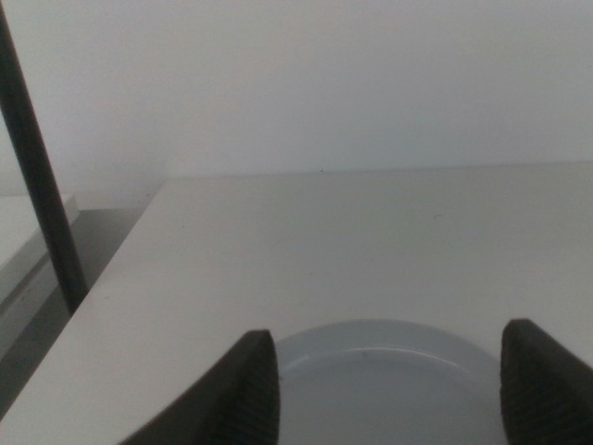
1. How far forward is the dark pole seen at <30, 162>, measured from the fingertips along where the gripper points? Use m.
0.285 meters
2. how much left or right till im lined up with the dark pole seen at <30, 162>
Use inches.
9.7 inches to the left
